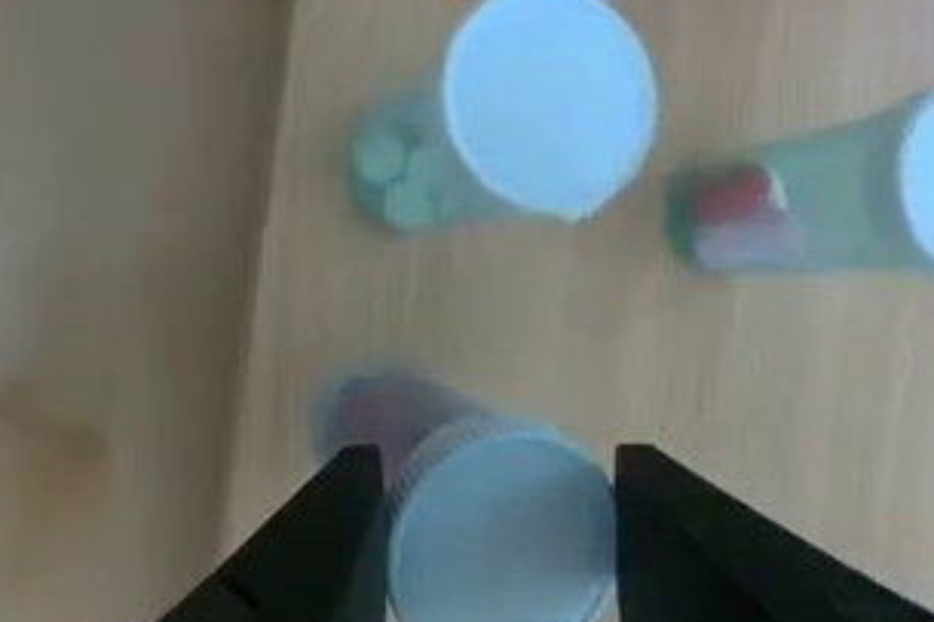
Quick check: width of the white cap at column 549, row 78? Reply in plain English.
Answer: About 26 mm across.
